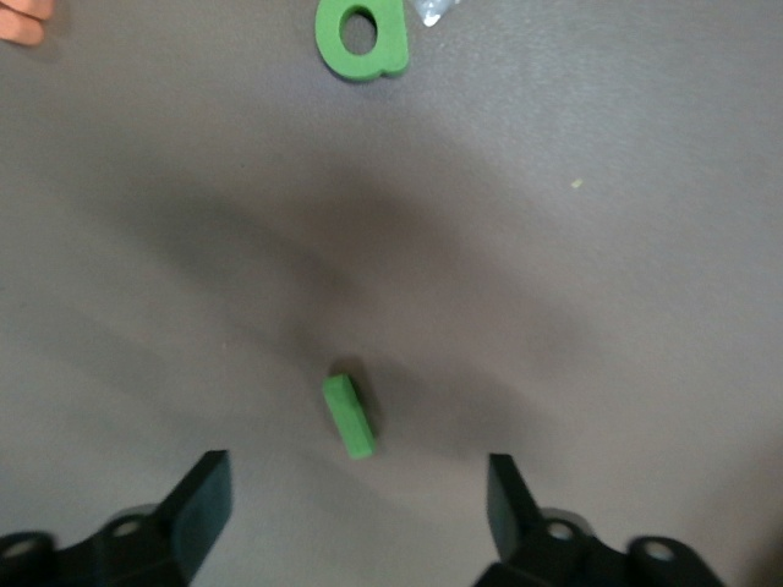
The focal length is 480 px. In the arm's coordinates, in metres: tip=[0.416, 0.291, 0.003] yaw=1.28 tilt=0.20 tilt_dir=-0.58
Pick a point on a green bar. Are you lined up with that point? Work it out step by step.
Green bar: at (349, 416)
Where the gripper would land: (365, 453)
Offset right in the image ~ -0.005 m
Offset up in the image ~ 0.015 m
Image right, in the arm's axes = (cos(yaw), sin(yaw)) = (cos(1.28), sin(1.28)) = (0.287, 0.958)
Image up, in the arm's axes = (-sin(yaw), cos(yaw)) = (-0.958, 0.287)
Move = offset right * image right + offset up * image up = -0.005 * (0.287, 0.958) + 0.015 * (-0.958, 0.287) = (-0.016, 0.000) m
Target = tip + move = (0.416, 0.291) + (-0.016, 0.000) = (0.400, 0.291) m
Length of the move = sqrt((-0.016)**2 + 0.000**2) = 0.016 m
Lined up (within 0.02 m)? 0.016 < 0.02, so yes
